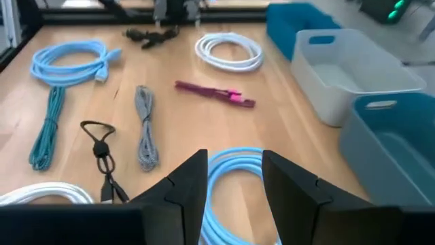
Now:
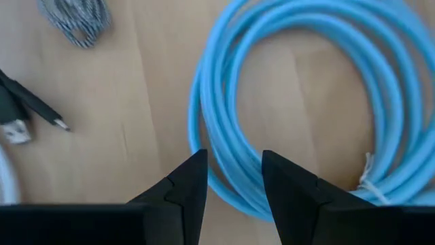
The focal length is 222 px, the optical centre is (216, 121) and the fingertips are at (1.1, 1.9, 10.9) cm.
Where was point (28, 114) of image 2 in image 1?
[114, 197]
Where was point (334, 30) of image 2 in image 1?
[257, 171]
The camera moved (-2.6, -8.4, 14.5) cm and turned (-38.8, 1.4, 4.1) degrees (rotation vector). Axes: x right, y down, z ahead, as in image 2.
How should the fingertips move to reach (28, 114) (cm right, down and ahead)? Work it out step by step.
In image 1: (114, 197)
Lens distortion: small
Corrected for the turn = (114, 197) rotated by (38.8, -1.4, -4.1) degrees = (108, 48)
Shift in x = 108 - 28 = 80 px
Pixels from centre = 108 - 216 = -108 px
Depth = (focal length * move right - pixels from centre * move ahead) / shift = (222 * (-2.6) - (-108) * 14.5) / 80 = (-577.2 - (-1566)) / 80 = 988.8 / 80 = 12.4 cm
Right of the camera ~ -10.7 cm
Down from the camera ~ -0.4 cm
Offset = (right, down, depth) - fingertips = (-10.7, -0.4, 12.4) - (1.1, 1.9, 10.9) = (-11.8, -2.3, 1.5) cm
Between the fingers? no
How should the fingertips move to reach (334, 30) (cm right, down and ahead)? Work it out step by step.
In image 1: (257, 171)
Lens distortion: small
Corrected for the turn = (257, 171) rotated by (38.8, -1.4, -4.1) degrees = (253, 9)
Shift in x = 253 - 334 = -81 px
Pixels from centre = 253 - 216 = 37 px
Depth = (focal length * move right - pixels from centre * move ahead) / shift = (222 * (-2.6) - 37 * 14.5) / (-81) = (-577.2 - 536.5) / (-81) = -1113.7 / (-81) = 13.7 cm
Right of the camera = (x - centre x) * depth / focal length = (334 - 216) * 13.7 / 222 = 7.3 cm
Down from the camera = (y - centre y) * depth / focal length = (30 - 121) * 13.7 / 222 = -5.6 cm
Offset = (right, down, depth) - fingertips = (7.3, -5.6, 13.7) - (1.1, 1.9, 10.9) = (6.2, -7.5, 2.8) cm
Between the fingers? no
